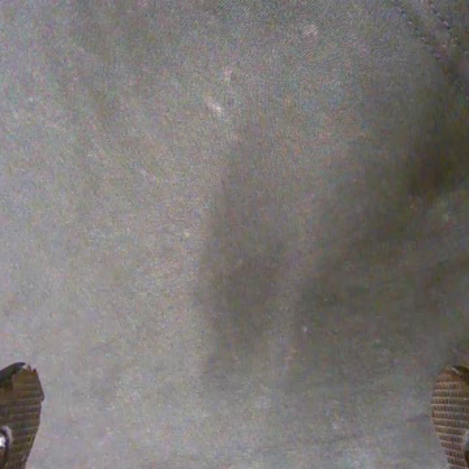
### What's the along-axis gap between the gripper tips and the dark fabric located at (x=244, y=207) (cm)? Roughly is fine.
~8 cm

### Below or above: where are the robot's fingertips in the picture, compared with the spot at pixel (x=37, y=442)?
above

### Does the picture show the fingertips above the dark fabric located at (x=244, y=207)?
no

